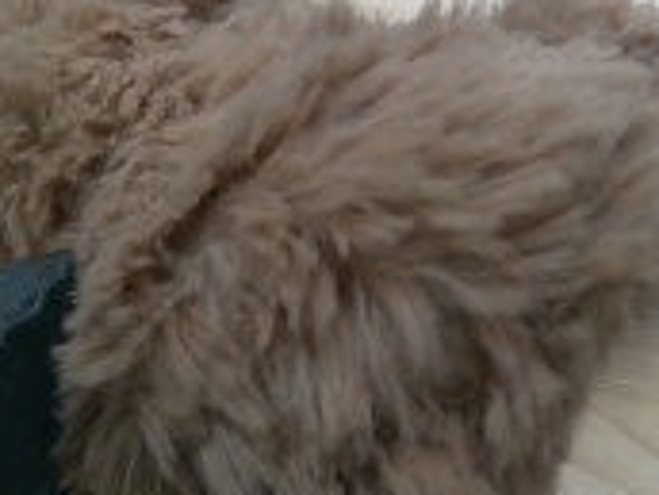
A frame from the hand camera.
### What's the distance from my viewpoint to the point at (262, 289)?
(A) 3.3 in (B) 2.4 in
(A)

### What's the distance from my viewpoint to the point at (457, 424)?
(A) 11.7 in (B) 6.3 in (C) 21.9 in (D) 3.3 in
(D)

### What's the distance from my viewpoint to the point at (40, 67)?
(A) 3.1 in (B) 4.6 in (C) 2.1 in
(B)

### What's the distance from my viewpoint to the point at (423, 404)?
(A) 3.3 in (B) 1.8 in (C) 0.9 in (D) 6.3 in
(A)

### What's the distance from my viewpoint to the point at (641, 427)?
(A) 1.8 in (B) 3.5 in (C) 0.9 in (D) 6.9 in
(D)

